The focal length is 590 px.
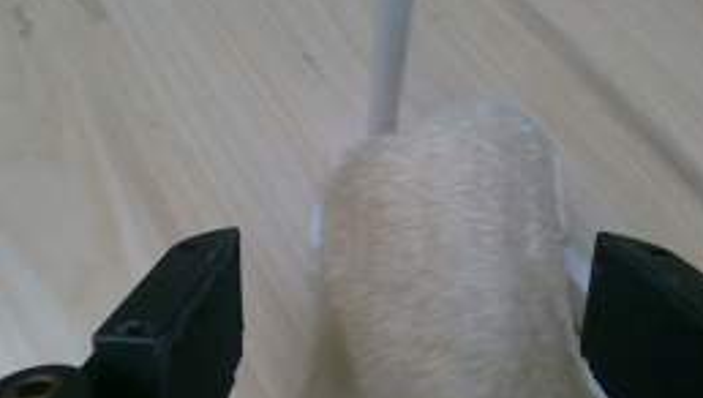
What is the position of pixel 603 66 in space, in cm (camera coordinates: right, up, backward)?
(9.3, 4.9, -21.9)

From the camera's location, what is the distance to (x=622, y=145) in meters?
0.203

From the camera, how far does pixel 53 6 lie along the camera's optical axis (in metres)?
0.229

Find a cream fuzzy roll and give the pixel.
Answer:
[448,309]

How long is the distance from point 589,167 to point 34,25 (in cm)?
20.8

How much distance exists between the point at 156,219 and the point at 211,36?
0.076 meters

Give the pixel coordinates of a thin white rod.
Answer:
(399, 12)

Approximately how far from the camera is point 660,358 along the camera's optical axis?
0.257 ft

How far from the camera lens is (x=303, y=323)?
0.564 feet

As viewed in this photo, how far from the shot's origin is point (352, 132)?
20.3cm

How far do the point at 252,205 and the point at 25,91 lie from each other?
94 mm

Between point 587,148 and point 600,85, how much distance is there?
0.029 meters

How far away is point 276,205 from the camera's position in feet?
0.621

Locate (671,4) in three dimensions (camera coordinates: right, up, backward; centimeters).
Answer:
(12.6, 7.7, -23.5)

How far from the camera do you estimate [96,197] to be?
0.622ft

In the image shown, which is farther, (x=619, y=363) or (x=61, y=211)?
(x=61, y=211)

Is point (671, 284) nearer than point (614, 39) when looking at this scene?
Yes

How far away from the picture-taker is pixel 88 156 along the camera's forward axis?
197 mm
